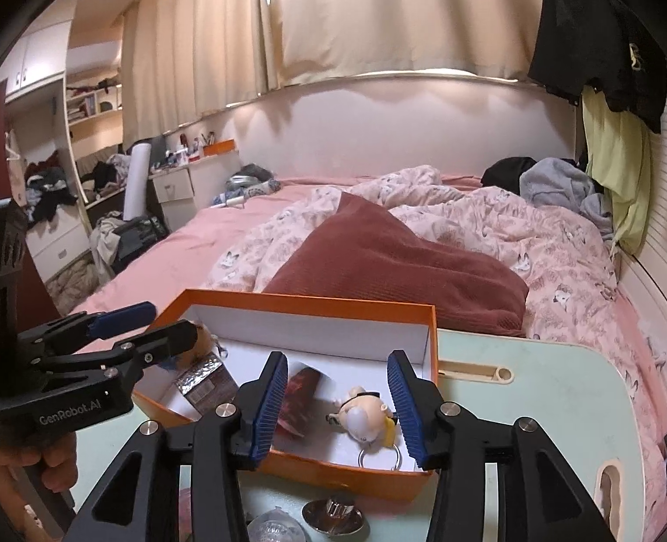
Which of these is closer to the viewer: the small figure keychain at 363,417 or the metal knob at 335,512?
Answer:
the metal knob
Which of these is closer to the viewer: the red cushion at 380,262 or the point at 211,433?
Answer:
the point at 211,433
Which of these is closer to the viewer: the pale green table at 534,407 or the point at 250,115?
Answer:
the pale green table at 534,407
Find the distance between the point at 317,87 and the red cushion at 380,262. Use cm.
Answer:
roughly 124.3 centimeters
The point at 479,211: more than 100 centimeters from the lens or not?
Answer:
no
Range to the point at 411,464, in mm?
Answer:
roughly 144 millimeters
